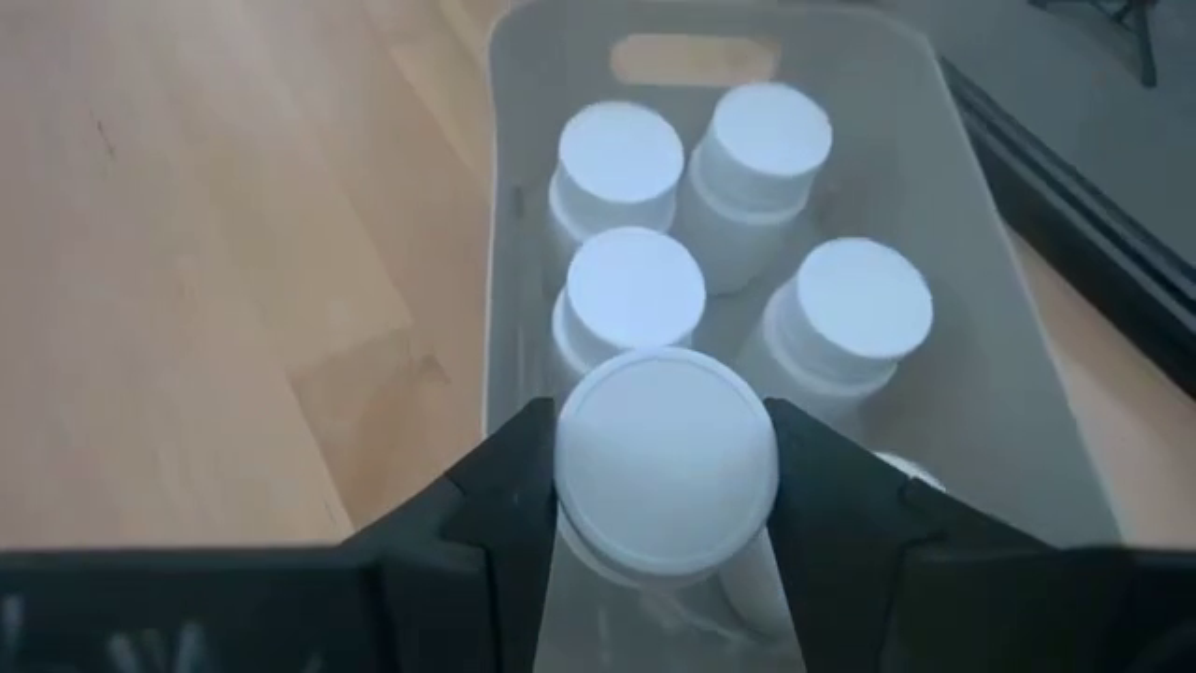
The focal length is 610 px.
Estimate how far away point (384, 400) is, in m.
0.210
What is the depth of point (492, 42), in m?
0.181
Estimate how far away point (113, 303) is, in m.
0.218
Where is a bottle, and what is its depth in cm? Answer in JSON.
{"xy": [621, 152], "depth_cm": 17.5}
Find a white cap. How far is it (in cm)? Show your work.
Pixel: (666, 440)
Edges: (666, 348), (666, 586)
Size in the image = 586 - 348 = 238 px
Physical size ~ 3.8 cm
Distance = focal length * physical size / size in the image = 610 * 3.8 / 238 = 9.7 cm
